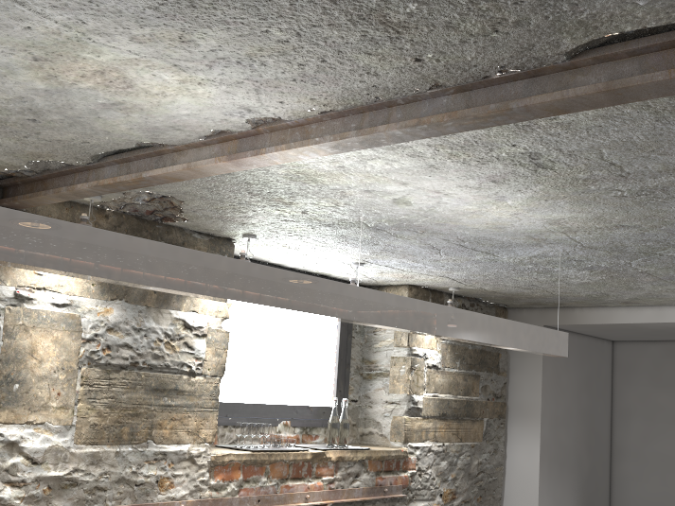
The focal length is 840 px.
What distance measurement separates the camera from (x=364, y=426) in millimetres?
5623

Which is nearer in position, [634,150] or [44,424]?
[634,150]

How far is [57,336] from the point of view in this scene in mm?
3538

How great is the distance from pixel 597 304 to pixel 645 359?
1553 mm

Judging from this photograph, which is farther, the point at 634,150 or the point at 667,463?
the point at 667,463

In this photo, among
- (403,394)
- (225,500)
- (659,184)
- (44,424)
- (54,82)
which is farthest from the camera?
(403,394)

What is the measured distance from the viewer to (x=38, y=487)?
342cm

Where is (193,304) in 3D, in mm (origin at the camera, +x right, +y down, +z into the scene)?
(-706, 252, 4120)

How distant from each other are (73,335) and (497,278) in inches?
102

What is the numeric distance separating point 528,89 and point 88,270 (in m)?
1.09

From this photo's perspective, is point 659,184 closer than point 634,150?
No

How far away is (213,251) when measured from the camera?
167 inches

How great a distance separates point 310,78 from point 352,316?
862mm

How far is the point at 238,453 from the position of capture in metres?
4.25

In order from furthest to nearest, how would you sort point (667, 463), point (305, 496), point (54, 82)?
1. point (667, 463)
2. point (305, 496)
3. point (54, 82)

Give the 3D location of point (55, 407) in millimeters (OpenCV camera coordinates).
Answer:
(-1182, 647, 3508)

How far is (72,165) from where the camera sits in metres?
3.07

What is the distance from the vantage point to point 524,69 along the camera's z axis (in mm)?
1914

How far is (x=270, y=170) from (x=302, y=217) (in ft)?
2.45

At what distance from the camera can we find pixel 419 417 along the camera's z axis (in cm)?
555

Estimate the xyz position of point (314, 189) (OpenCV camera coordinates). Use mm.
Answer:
(-85, -237, 3162)

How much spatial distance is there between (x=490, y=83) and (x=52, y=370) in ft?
7.71

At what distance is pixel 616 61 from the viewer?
1.81 metres
